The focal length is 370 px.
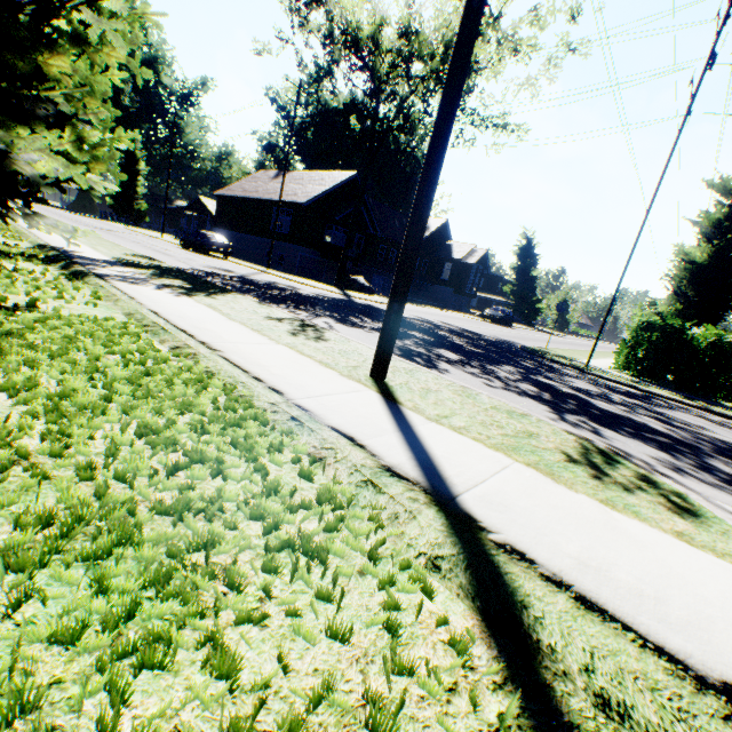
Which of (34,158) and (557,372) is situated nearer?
(34,158)

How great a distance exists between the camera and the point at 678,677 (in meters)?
1.45

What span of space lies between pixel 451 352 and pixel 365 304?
9178 millimetres

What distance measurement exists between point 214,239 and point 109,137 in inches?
975

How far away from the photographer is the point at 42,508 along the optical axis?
5.28 feet

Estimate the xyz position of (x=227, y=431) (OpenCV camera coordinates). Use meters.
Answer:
(-0.97, 0.46, 2.57)

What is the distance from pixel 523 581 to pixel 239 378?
9.08ft

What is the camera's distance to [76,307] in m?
4.88

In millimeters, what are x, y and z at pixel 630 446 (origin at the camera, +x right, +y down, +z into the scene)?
(3490, 1063, 4824)

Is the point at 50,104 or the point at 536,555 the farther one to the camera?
the point at 50,104

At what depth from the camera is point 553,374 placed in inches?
394

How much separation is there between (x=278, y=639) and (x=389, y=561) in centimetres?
66

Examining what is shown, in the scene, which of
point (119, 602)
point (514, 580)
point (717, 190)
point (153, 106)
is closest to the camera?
point (119, 602)

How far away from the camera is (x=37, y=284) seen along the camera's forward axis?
533 centimetres

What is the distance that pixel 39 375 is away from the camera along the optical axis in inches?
104

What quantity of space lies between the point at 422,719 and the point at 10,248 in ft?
37.4

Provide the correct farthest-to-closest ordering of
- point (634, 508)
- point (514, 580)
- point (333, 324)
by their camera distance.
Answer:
point (333, 324)
point (634, 508)
point (514, 580)

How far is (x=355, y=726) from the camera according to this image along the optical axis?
111 cm

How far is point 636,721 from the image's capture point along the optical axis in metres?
1.30

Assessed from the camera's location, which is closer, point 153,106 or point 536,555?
point 536,555

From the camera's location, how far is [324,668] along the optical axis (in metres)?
1.25

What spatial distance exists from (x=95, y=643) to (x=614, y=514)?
10.1 ft

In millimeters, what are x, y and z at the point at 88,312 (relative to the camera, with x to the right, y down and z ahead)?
(-3608, -692, 4762)
